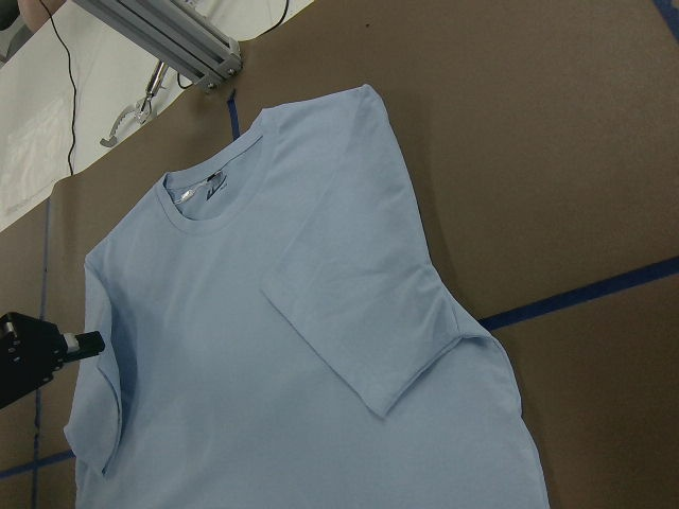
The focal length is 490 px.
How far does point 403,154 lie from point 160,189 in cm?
33.5

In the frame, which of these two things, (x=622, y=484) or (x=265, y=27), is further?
(x=265, y=27)

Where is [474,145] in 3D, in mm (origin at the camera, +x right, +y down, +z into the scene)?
(109, -87, 398)

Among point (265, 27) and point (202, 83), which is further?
point (265, 27)

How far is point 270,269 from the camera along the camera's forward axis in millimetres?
485

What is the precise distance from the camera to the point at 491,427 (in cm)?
33.7

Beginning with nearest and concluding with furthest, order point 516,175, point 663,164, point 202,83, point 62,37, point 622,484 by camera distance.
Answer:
point 622,484
point 663,164
point 516,175
point 202,83
point 62,37

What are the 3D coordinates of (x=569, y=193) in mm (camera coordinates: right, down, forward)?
(162, -42, 348)

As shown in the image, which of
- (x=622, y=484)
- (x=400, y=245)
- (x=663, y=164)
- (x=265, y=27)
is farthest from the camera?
(x=265, y=27)

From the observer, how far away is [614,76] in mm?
351

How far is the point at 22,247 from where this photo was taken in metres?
0.790

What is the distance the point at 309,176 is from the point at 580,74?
0.249 m

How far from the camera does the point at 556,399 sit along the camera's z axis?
321 millimetres

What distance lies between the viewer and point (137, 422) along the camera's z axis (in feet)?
1.751

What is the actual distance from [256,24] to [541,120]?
0.555 meters

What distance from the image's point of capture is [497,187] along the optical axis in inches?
14.92

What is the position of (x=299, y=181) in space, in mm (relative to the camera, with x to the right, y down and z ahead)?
(-41, -71, 492)

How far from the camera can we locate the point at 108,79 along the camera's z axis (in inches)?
39.16

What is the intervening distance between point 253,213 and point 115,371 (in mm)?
258

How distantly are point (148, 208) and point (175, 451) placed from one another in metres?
0.300

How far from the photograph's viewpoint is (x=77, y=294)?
0.666m

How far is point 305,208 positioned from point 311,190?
0.019 meters

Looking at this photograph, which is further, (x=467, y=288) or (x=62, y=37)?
(x=62, y=37)
